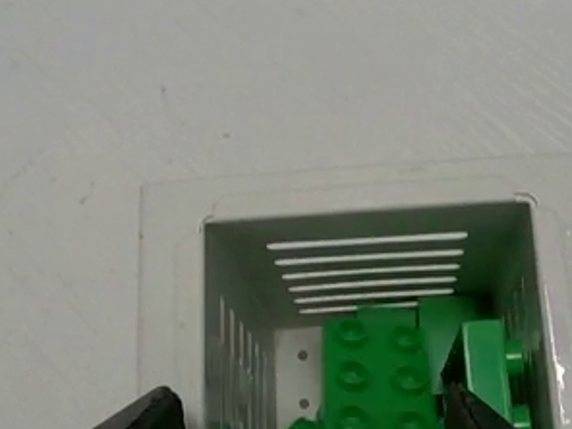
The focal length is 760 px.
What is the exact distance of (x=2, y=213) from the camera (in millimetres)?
338

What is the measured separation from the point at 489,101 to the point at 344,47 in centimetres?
6.8

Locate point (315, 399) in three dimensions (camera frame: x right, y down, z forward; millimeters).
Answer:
(10, 64, 260)

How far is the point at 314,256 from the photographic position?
0.646ft

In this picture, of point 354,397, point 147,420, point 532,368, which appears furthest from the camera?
point 354,397

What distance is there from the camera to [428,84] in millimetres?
331

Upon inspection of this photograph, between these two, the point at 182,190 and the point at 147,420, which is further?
the point at 182,190

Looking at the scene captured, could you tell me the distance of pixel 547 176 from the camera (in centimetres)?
17.0

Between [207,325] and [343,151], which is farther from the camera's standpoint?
[343,151]

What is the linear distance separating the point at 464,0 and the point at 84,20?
0.568ft

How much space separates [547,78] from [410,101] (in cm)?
5.9

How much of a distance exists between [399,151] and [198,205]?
0.520 feet

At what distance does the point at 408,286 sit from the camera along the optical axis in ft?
0.73

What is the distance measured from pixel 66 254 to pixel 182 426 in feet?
0.64

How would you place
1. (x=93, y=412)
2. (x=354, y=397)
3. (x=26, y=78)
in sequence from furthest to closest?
(x=26, y=78) > (x=93, y=412) > (x=354, y=397)

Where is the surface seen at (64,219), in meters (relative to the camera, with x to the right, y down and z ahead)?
(-0.094, 0.003, 0.333)

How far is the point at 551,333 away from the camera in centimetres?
15.7

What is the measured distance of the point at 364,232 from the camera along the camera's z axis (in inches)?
7.27

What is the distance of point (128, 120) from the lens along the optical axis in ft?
1.14

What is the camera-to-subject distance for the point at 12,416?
0.995ft

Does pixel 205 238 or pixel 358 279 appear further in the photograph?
pixel 358 279

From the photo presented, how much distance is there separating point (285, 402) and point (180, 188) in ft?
0.35

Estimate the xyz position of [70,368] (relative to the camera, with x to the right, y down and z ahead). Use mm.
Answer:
(-87, 62, 307)
